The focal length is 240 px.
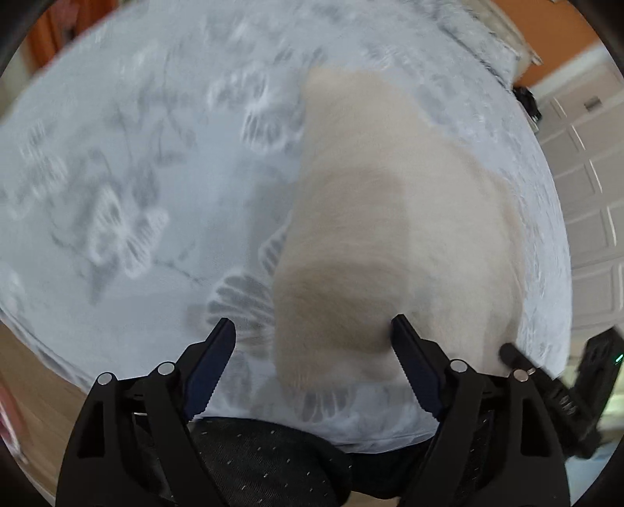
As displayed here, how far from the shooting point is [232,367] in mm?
141

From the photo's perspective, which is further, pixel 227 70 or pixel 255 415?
pixel 227 70

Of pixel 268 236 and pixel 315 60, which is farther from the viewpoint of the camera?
pixel 315 60

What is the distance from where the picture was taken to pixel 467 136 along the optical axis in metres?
0.331

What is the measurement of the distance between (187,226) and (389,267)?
5.29 inches

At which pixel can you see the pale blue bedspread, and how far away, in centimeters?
[137,176], 14.6 centimeters

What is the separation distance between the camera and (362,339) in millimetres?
106

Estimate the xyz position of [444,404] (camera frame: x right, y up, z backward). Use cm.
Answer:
(4.3, -4.8, -5.7)

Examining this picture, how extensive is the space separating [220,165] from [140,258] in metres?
0.093

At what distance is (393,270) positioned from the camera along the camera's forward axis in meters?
0.113

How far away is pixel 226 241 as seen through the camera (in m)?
0.160

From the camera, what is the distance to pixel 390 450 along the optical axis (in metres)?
0.179

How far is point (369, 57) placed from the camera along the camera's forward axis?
29.3 cm

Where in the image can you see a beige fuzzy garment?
[390,218]

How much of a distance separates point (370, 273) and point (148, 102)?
9.71 inches

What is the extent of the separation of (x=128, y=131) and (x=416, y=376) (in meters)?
0.268

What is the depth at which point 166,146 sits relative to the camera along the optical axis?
6.21 inches

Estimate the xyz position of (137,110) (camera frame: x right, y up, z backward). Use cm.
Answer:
(-16.5, 13.6, -15.3)
